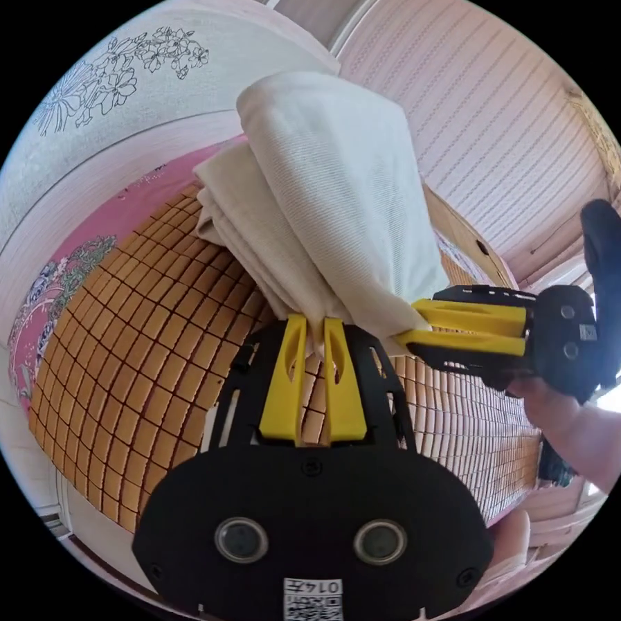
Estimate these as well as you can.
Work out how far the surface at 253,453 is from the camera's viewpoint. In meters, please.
approximately 0.049 metres
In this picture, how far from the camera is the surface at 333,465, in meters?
approximately 0.045 metres
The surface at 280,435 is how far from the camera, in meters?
approximately 0.059 metres
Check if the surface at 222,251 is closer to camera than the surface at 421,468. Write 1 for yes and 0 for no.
0
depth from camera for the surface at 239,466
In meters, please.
approximately 0.045 metres
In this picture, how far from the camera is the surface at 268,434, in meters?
approximately 0.060 metres
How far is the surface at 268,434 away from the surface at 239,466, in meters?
approximately 0.017 metres
